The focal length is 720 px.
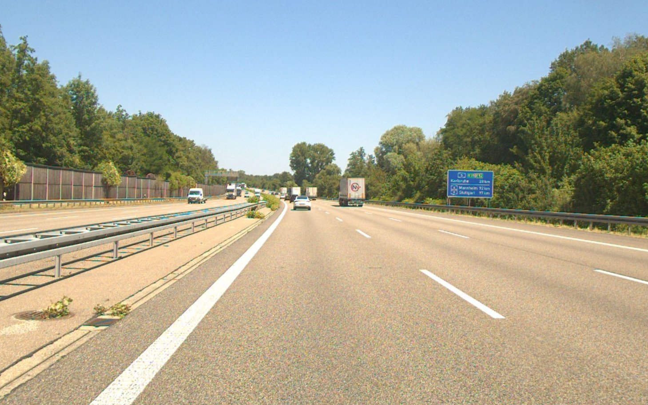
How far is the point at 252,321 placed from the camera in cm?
875

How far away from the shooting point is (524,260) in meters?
17.1

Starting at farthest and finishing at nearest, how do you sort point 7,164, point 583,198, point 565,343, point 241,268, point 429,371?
1. point 7,164
2. point 583,198
3. point 241,268
4. point 565,343
5. point 429,371

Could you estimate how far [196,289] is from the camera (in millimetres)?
11682

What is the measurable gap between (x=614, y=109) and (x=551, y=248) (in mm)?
58984

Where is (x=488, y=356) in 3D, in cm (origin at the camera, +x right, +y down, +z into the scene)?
(159, 142, 695)

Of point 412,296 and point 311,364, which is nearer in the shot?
point 311,364

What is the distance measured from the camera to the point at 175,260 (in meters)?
16.9

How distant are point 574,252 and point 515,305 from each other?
1044cm

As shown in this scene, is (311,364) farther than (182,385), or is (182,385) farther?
(311,364)

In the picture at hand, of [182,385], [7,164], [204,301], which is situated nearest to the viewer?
[182,385]

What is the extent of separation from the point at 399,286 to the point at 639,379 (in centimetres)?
622

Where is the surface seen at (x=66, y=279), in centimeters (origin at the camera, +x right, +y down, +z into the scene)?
(-455, 129, 1269)

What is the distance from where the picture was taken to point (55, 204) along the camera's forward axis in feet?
216

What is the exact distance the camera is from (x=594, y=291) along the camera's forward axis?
11678 mm

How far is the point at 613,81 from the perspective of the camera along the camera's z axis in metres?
76.9

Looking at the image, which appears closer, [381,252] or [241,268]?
[241,268]

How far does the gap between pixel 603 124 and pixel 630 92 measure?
12.8 ft

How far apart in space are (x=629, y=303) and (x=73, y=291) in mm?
8338

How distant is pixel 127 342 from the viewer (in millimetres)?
7429

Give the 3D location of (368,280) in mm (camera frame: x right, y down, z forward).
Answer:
(808, 1349, 12952)

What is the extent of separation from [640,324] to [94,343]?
249 inches

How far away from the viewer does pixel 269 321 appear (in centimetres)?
883
